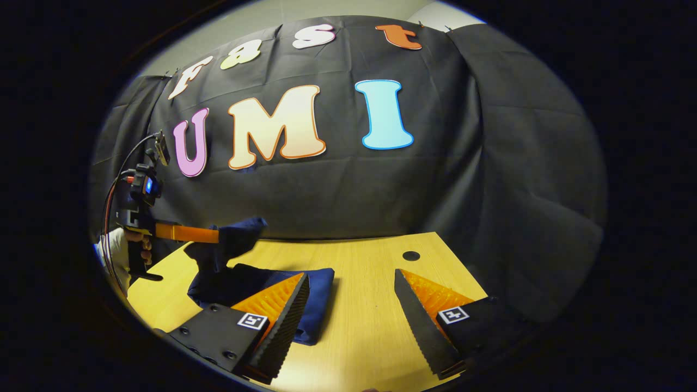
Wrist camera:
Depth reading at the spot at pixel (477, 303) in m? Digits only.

0.062

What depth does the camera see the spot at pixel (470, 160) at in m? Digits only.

0.565

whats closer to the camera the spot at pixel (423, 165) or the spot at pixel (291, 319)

spot at pixel (291, 319)

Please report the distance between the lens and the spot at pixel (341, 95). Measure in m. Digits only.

0.501

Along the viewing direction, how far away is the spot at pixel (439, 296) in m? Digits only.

0.088

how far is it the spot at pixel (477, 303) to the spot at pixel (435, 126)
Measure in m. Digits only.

0.621

